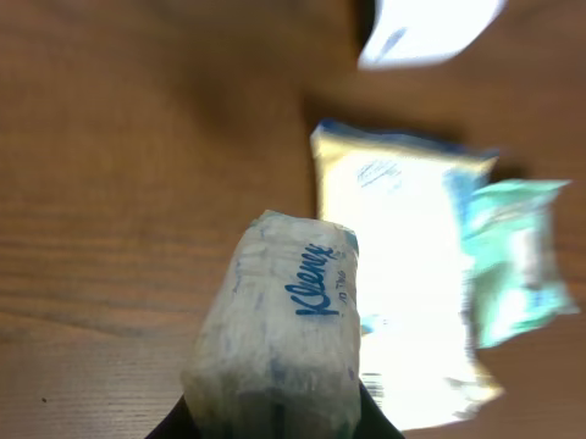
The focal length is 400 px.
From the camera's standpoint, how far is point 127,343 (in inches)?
10.46

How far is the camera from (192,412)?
5.9 centimetres

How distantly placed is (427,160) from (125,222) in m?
0.206

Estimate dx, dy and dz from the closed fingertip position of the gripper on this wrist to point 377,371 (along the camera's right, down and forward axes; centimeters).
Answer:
(6.1, 6.3, 16.2)

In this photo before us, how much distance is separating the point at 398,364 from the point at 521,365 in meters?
0.140

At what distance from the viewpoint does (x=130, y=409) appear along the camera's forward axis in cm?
26.4

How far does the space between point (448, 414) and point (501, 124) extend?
0.226 m

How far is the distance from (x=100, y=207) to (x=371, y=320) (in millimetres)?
198

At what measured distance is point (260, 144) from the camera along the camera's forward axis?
0.953ft

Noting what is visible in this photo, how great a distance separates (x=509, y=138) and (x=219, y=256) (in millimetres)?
254

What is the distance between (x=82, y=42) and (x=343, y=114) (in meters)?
0.194

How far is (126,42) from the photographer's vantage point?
0.891 feet

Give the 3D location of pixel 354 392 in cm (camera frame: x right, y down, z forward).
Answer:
(1.0, 2.8, 6.5)

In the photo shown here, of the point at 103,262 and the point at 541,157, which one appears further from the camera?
the point at 541,157

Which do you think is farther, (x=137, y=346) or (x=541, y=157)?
(x=541, y=157)

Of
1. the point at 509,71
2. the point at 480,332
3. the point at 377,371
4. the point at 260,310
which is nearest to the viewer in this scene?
the point at 260,310

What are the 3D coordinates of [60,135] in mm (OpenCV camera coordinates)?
(-159, -57, 260)

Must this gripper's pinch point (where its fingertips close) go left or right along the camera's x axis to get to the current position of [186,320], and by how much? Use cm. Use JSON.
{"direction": "left", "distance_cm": 6.8}

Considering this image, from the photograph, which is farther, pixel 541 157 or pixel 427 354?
pixel 541 157

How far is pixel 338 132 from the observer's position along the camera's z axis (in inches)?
10.11

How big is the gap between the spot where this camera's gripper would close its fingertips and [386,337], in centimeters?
18.5

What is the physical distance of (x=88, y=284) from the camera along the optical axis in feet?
0.858

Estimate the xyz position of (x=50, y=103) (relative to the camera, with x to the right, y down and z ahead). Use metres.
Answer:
(-0.166, -0.080, 0.260)

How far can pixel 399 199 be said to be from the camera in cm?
24.6

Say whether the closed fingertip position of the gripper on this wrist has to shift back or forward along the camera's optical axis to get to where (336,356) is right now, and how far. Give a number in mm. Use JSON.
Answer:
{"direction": "back", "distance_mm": 26}

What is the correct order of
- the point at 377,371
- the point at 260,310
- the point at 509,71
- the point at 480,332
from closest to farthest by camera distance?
1. the point at 260,310
2. the point at 377,371
3. the point at 480,332
4. the point at 509,71

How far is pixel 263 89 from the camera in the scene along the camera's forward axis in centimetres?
29.2
